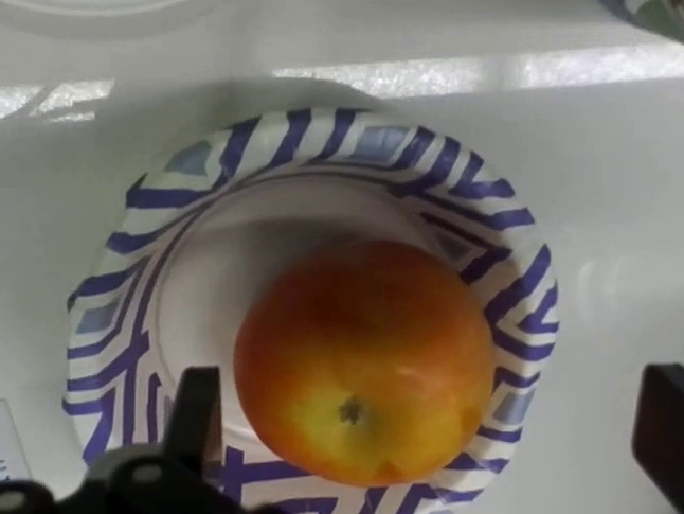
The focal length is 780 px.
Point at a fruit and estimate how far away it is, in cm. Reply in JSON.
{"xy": [365, 362], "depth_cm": 20.4}
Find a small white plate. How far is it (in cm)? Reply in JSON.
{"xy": [100, 318], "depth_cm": 20.4}
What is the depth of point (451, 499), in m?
0.252
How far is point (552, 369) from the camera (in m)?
0.284
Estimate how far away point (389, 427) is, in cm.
20.8
